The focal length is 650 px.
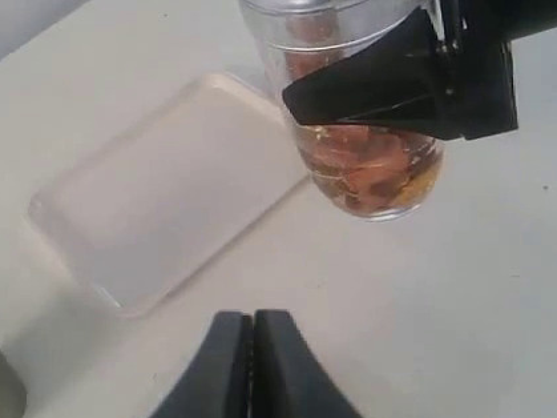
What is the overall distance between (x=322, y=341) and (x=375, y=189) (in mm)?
143

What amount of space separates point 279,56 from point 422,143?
3.49 inches

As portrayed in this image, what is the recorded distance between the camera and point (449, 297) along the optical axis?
0.463 m

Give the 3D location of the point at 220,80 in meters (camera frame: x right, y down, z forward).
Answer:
(-0.058, -0.128, 0.646)

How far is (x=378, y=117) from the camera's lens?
288mm

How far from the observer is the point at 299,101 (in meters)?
0.299

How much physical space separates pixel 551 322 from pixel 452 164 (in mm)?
149

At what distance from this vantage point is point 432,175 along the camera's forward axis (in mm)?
366

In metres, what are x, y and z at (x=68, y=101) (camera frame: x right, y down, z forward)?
(-0.218, -0.111, 0.665)

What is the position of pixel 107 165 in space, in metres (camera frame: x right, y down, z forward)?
(-0.158, -0.040, 0.593)

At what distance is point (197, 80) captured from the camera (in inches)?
25.59

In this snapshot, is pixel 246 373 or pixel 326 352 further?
pixel 326 352

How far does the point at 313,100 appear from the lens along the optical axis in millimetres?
295

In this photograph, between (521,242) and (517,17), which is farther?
(521,242)

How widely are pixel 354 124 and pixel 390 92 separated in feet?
0.103

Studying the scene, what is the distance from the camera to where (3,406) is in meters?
0.402

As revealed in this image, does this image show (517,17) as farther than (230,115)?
No

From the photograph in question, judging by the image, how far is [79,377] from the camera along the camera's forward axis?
46.0 cm

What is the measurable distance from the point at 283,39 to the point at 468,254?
26.2cm

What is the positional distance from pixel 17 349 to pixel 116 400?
0.308ft

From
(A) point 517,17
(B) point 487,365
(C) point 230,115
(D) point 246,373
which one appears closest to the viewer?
(D) point 246,373

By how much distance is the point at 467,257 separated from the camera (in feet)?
1.579

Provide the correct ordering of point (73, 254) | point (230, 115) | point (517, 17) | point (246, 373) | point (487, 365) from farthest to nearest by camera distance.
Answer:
point (230, 115), point (73, 254), point (487, 365), point (517, 17), point (246, 373)
